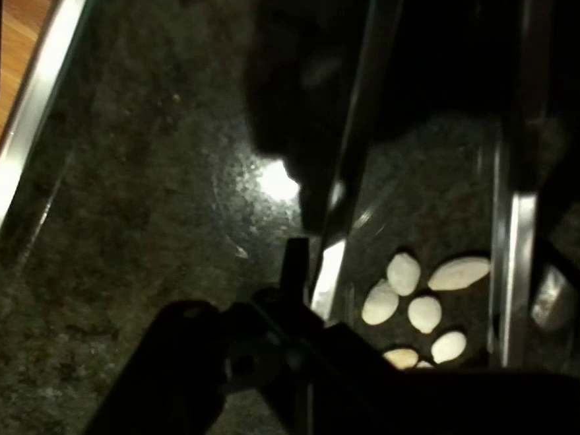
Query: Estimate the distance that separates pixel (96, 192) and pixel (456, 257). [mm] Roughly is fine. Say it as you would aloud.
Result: one hundred thirty-two millimetres
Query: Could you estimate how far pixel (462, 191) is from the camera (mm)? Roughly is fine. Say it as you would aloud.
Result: one hundred sixty millimetres
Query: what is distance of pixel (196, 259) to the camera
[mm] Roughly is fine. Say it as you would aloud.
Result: one hundred ninety millimetres
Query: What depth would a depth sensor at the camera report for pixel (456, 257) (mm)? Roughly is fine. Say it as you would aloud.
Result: one hundred seventy-five millimetres
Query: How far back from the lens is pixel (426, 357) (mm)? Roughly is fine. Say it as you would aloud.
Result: two hundred three millimetres
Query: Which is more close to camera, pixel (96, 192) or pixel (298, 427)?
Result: pixel (298, 427)
